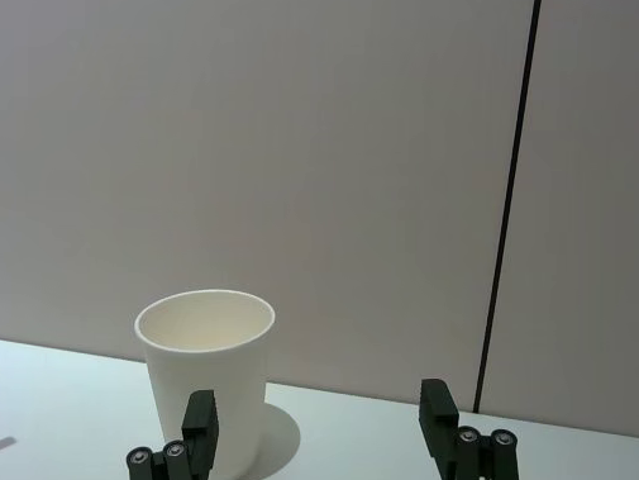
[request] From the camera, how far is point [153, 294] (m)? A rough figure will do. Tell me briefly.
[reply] I'd say 0.44m.
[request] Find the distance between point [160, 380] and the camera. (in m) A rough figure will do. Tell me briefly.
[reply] I'd say 0.30m.
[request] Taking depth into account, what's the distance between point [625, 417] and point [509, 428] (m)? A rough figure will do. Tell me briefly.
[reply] Just about 0.09m.
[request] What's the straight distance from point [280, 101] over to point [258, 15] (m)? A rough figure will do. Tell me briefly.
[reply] Just about 0.06m.
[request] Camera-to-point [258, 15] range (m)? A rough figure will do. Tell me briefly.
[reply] About 0.35m from the camera.
